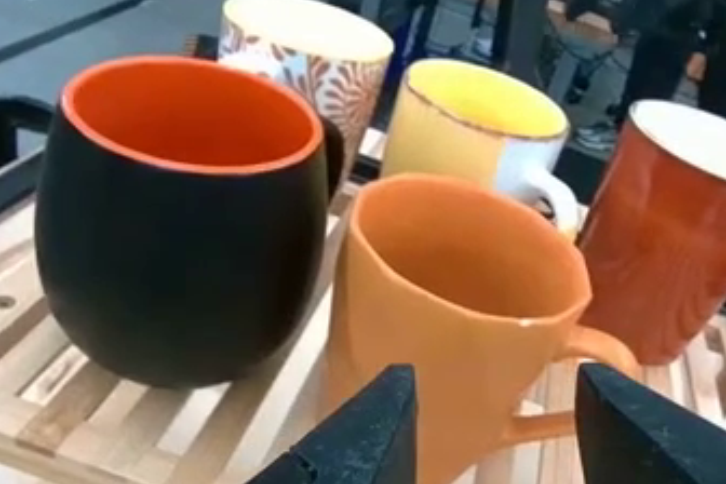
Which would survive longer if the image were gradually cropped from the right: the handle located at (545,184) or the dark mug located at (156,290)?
The dark mug
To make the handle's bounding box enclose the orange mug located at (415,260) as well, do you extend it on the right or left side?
Left
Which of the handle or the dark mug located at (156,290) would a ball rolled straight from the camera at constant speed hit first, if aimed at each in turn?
The dark mug
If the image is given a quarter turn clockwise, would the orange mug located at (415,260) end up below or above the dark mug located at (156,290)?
Below
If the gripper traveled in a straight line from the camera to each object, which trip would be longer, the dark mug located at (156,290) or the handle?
The handle
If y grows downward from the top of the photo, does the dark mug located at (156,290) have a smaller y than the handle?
No
